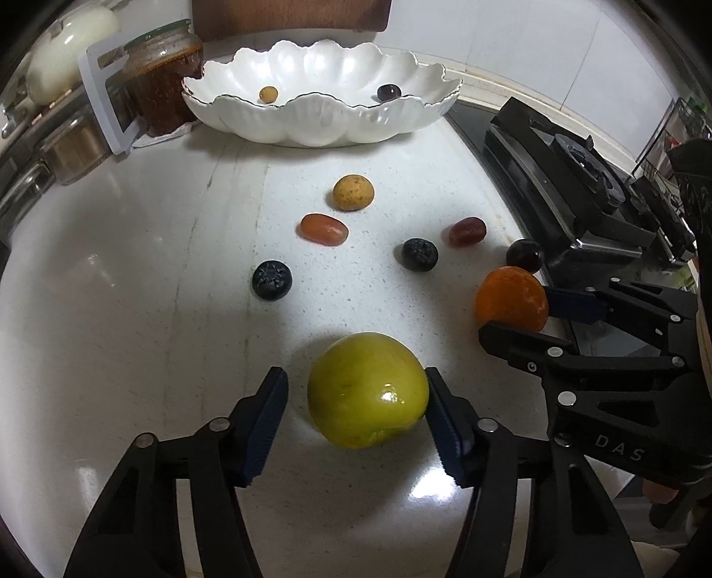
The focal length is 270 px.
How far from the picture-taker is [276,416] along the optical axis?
9.4cm

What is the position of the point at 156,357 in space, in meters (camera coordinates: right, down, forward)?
(-0.112, 0.032, 0.125)

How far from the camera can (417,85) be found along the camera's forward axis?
0.817ft

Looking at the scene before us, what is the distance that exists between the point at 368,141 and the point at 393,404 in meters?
0.199

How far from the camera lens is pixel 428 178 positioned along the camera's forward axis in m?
0.210

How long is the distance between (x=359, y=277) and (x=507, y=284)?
8.4 cm

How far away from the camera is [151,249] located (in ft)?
0.513

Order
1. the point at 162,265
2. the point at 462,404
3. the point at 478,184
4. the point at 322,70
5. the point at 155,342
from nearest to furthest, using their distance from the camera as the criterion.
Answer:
the point at 462,404
the point at 155,342
the point at 162,265
the point at 478,184
the point at 322,70

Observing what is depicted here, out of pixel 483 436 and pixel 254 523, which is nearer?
pixel 483 436

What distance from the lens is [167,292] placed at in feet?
0.470

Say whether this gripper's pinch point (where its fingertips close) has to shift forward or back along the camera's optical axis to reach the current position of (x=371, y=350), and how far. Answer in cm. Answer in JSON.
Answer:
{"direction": "back", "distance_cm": 3.5}

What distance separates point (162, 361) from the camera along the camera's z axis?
0.408 ft

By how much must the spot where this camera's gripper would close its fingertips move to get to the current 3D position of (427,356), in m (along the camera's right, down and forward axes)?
(0.040, -0.006, 0.010)

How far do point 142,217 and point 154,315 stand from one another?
0.101m

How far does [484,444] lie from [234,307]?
5.36 inches

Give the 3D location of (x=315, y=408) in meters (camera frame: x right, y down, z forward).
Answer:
(-0.013, 0.038, 0.093)

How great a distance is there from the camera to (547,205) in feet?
0.697

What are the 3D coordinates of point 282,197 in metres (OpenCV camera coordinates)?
(-0.051, -0.076, 0.185)

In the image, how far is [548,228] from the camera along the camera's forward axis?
7.69 inches

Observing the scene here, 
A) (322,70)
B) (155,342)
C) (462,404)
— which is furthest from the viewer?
(322,70)

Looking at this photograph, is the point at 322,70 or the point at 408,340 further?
the point at 322,70

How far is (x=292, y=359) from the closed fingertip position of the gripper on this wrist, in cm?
3.1

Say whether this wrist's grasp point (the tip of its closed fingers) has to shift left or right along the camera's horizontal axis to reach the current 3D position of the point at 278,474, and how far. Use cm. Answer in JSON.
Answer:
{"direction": "left", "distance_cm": 3.5}

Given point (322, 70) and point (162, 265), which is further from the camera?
point (322, 70)

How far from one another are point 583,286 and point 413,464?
19.7cm

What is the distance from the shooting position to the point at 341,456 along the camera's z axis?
114mm

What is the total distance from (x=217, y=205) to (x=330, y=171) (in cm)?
9.2
